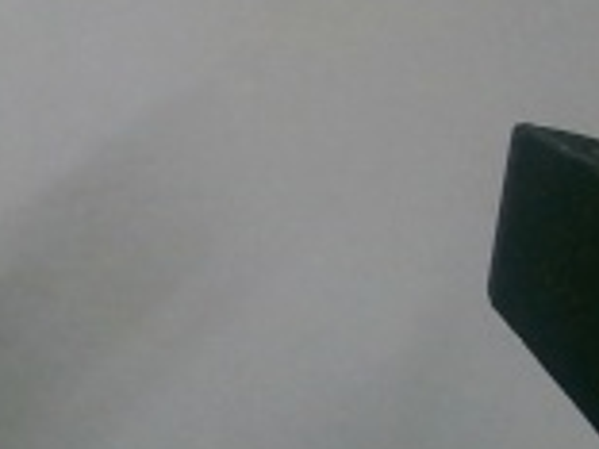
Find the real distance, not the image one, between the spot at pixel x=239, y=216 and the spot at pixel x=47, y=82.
Estimated: 4.6 cm.
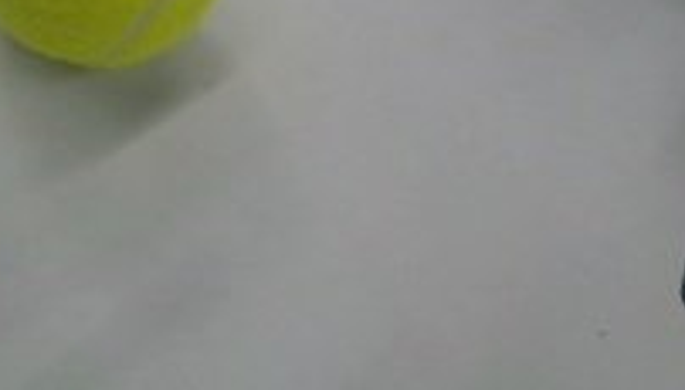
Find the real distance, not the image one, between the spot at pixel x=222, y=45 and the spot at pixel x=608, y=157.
Estimated: 13.9 cm.
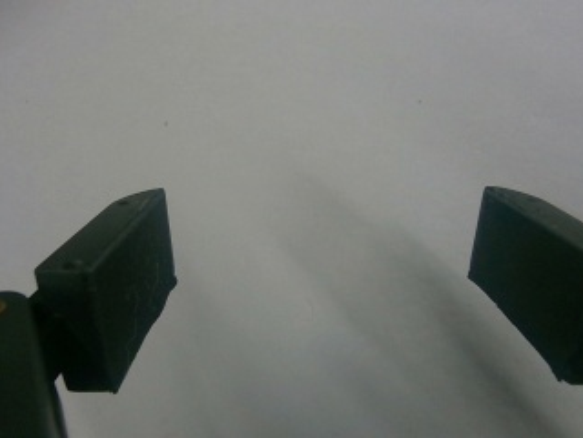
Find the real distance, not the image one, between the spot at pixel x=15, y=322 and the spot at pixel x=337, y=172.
Estimated: 11.3 cm.
